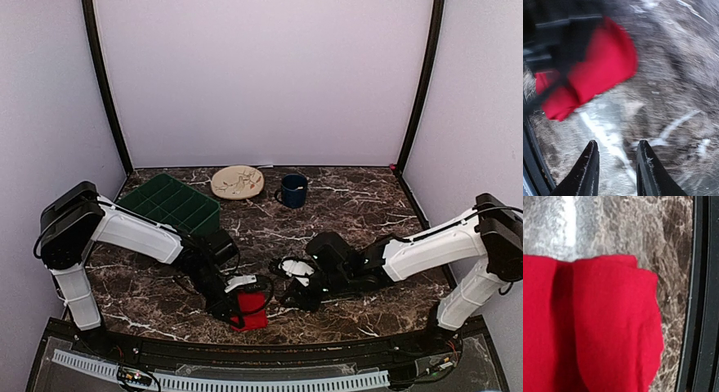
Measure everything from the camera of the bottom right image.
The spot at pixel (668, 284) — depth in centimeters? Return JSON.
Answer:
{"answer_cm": 12.5}
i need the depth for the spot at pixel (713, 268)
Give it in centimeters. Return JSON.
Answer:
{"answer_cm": 15.3}
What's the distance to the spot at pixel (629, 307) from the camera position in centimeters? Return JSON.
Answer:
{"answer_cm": 7.8}
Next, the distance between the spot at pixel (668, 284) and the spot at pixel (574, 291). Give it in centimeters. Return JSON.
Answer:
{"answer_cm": 6.3}
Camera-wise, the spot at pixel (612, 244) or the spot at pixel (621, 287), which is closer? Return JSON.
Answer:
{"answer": "spot at pixel (621, 287)"}
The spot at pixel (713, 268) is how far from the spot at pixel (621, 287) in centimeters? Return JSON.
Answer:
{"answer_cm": 9.9}
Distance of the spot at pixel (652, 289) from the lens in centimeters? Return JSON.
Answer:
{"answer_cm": 9.0}
